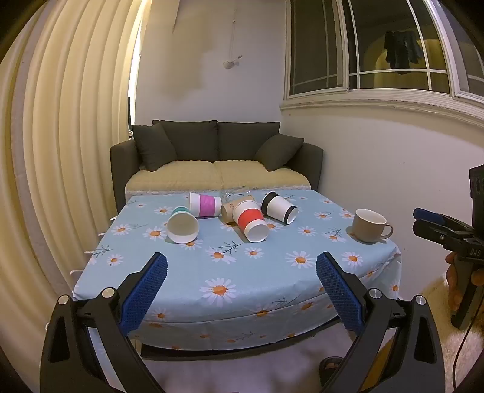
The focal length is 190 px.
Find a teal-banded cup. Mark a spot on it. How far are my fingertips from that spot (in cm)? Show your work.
Where the fingertips would meet: pixel (242, 251), depth ≈ 13.1 cm
Teal-banded cup: pixel (182, 225), depth ≈ 39.5 cm
Forward = object depth - fingertip depth = 39.5 - 13.1 = 26.4 cm
Right of the fingertips ≈ -13.4 cm
Down from the fingertips ≈ 1.7 cm
Total distance = √(forward² + right² + down²) = √(26.4² + (-13.4)² + 1.7²) = 29.7 cm
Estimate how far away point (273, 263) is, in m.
0.361
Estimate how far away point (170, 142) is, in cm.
131.5
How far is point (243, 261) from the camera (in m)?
0.363
